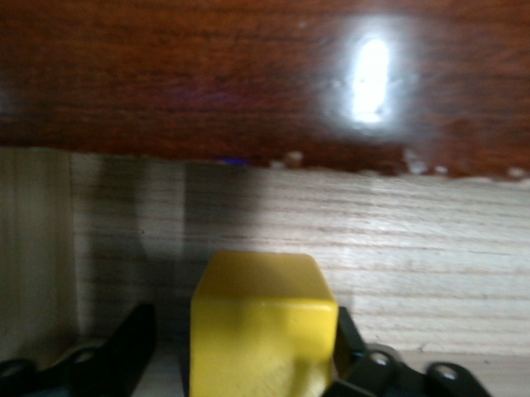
Question: Find a yellow block and give the pixel.
Answer: x=261, y=322

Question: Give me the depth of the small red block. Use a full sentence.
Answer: I don't see the small red block anywhere in the frame.

